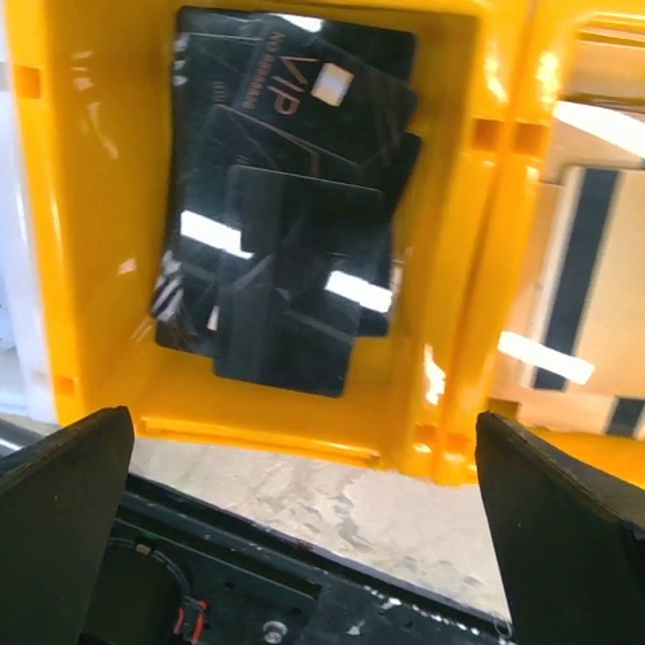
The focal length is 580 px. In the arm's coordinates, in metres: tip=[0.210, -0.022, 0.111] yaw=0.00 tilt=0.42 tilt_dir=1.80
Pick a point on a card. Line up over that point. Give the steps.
Card: at (312, 90)
Spot straight below the gripper: (329, 308)
Offset right in the picture ≈ -0.007 m
Offset up in the picture ≈ 0.075 m
Picture right, in the arm's axes = (cos(yaw), sin(yaw)) = (cos(0.00), sin(0.00)) = (1.000, 0.000)
Picture up, in the arm's axes = (-sin(yaw), cos(yaw)) = (0.000, 1.000)
Move = offset right × picture right + offset up × picture up = -0.007 × (1.000, 0.000) + 0.075 × (0.000, 1.000) = (-0.007, 0.075) m
Goal = tip + move = (0.210, -0.022) + (-0.007, 0.075) = (0.203, 0.053) m
Length of the move = √((-0.007)² + 0.075²) = 0.075 m
Already lined up (within 0.02 m)? 0.075 ≥ 0.02, so no
